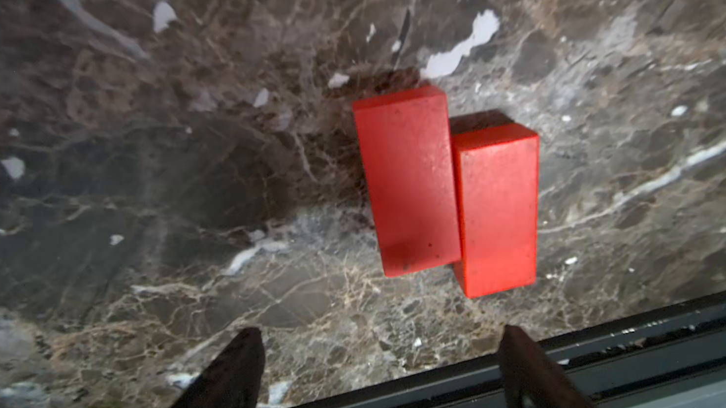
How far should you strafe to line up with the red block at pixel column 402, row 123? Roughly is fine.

7 millimeters to the right

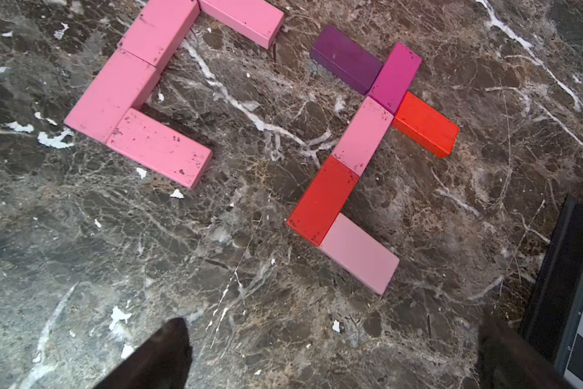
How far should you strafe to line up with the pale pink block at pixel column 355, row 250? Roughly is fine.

16 millimeters to the right

